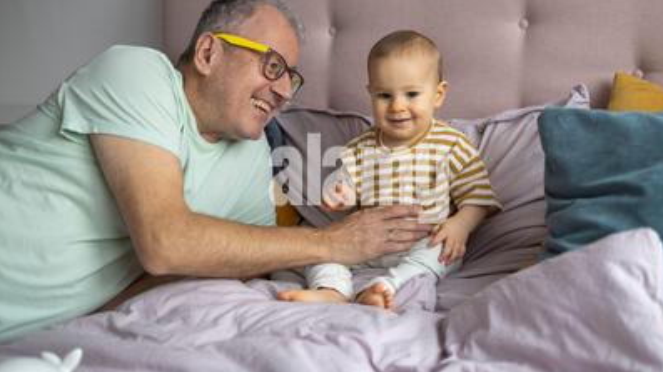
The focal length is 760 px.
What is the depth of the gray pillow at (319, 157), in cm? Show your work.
Endpoints: (316, 109), (316, 226)
Physical size: about 28.7 cm
Size in pixels = 226 - 109 = 117 px
Distance = focal length * physical size / size in pixels = 760 * 28.7 / 117 = 186.4 cm
